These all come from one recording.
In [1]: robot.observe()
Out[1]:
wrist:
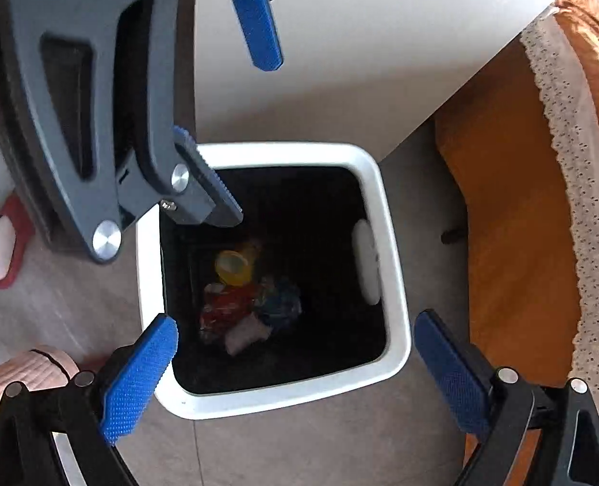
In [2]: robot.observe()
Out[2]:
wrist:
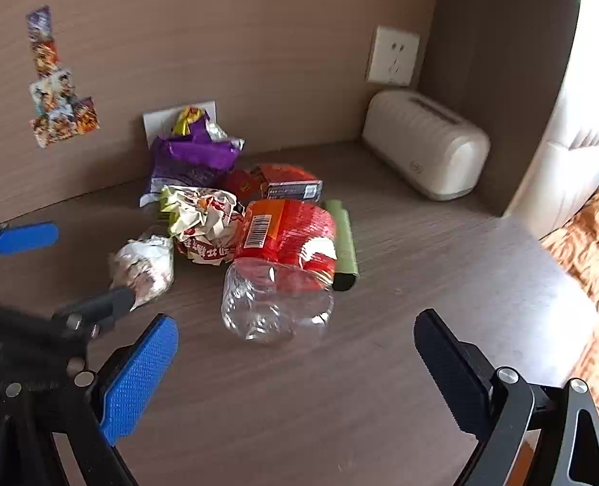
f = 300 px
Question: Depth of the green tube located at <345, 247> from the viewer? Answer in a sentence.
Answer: It's roughly 243 millimeters from the lens.

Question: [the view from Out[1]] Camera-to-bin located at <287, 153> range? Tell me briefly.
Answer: Roughly 254 millimeters from the viewpoint.

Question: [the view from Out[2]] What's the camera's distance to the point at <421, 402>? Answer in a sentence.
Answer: It's 177 millimeters away.

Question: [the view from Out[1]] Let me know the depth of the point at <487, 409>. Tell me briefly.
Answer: Maybe 57 millimeters.

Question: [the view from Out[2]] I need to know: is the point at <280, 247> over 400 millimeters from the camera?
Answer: no

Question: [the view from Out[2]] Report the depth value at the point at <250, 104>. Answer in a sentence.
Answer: That's 329 millimeters.

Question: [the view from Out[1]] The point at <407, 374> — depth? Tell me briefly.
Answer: Looks like 556 millimeters.

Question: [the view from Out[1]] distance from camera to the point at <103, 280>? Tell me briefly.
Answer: Close to 441 millimeters.

